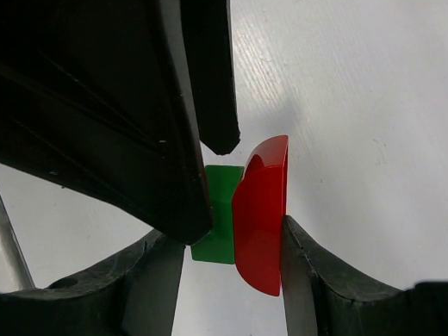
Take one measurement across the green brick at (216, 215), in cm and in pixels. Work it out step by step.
Real size ~ 4.2 cm
Opposite edges: (212, 261), (222, 165)
Size in pixels = sqrt((222 - 212)**2 + (261 - 165)**2) = 97 px
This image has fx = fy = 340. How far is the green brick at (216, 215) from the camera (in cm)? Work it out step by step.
Depth = focal length * real size / size in pixels = 340 * 4.2 / 97 = 14.7 cm
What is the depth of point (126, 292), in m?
0.076
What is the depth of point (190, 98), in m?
0.086
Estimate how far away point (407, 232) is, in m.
0.325
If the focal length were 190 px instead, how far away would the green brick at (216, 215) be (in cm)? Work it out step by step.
Depth = focal length * real size / size in pixels = 190 * 4.2 / 97 = 8.2 cm
